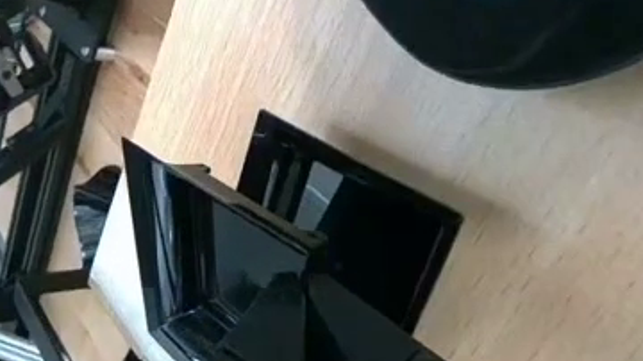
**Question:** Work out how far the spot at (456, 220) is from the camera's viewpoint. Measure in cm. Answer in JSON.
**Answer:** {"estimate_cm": 12.7}

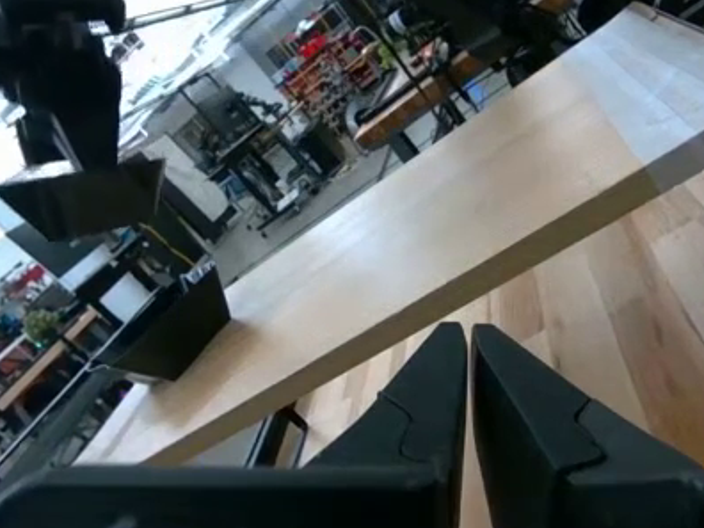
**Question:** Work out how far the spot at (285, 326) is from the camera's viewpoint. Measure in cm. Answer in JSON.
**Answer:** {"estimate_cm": 31.0}

